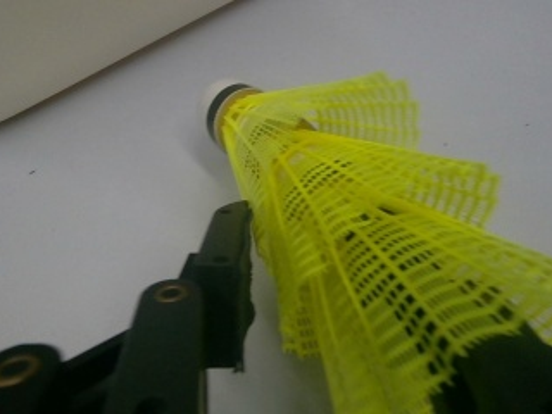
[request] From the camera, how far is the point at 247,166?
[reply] roughly 0.11 m
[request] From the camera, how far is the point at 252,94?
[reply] roughly 0.14 m
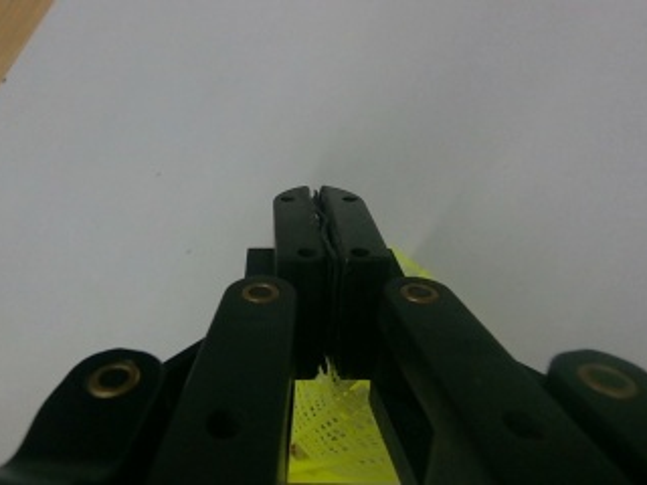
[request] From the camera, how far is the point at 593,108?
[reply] roughly 0.14 m
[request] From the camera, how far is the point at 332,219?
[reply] roughly 0.10 m
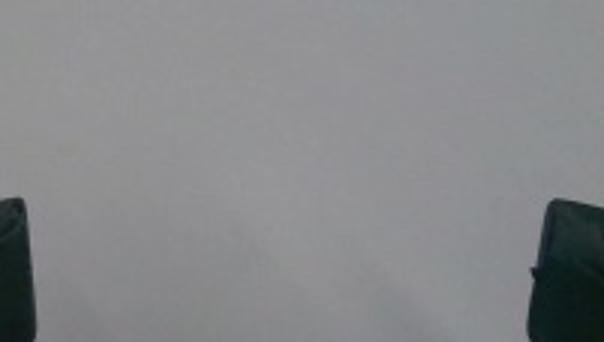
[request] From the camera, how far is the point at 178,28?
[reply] roughly 0.21 m
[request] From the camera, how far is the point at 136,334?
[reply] roughly 0.14 m
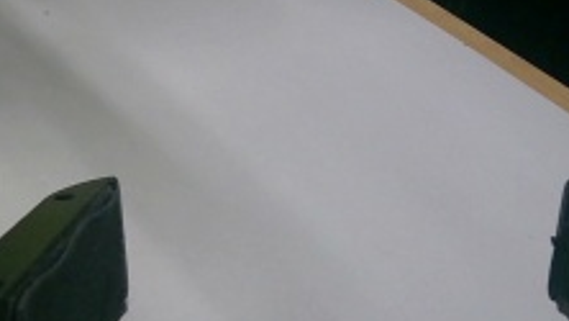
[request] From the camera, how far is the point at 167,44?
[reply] roughly 0.34 m
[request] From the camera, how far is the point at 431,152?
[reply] roughly 0.32 m
